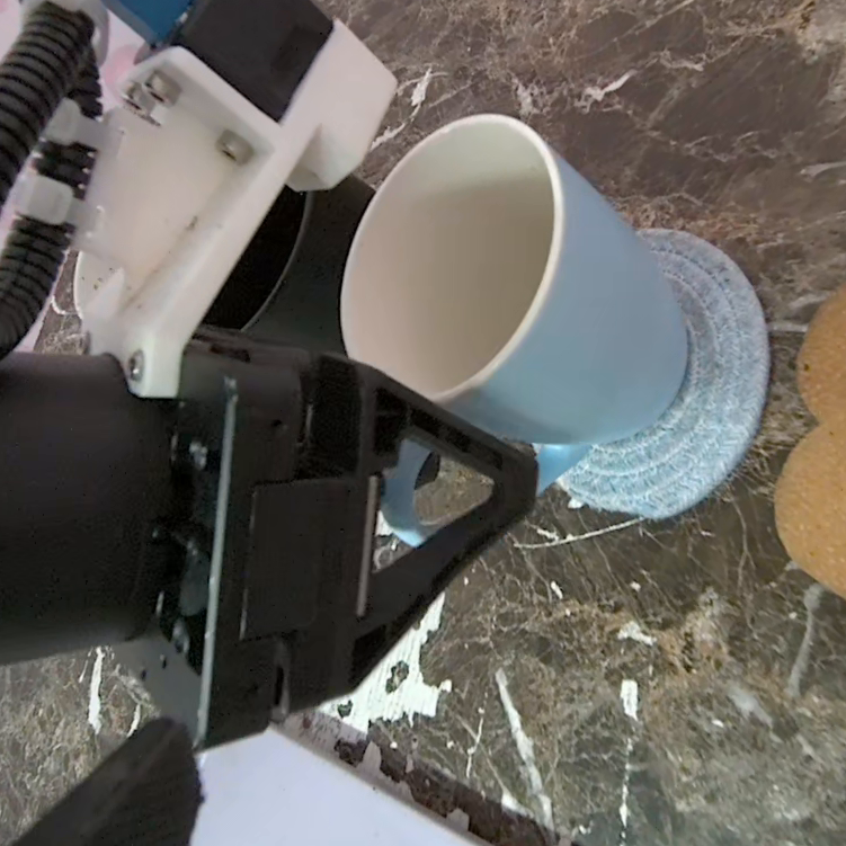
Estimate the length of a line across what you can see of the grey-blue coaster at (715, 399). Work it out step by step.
True size ≈ 9.7 cm
Opposite edges: (637, 517), (725, 253)
Size in pixels = √((725 - 637)² + (517 - 253)²) = 278 px
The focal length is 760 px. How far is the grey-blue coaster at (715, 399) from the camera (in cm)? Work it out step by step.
Depth = focal length × true size / size in pixels = 760 × 9.7 / 278 = 26.5 cm
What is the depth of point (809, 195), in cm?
27.6
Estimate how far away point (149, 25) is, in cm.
15.0
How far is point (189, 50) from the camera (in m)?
0.149
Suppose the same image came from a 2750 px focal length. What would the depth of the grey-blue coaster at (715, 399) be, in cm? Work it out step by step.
Depth = focal length × true size / size in pixels = 2750 × 9.7 / 278 = 96.0 cm
